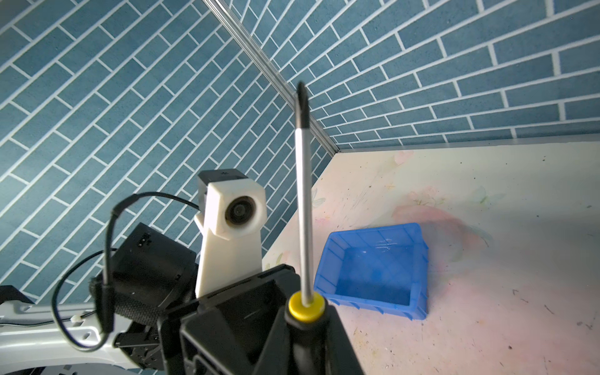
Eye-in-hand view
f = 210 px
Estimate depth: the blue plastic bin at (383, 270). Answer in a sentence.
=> The distance from the camera to the blue plastic bin at (383, 270) is 40.7 centimetres.
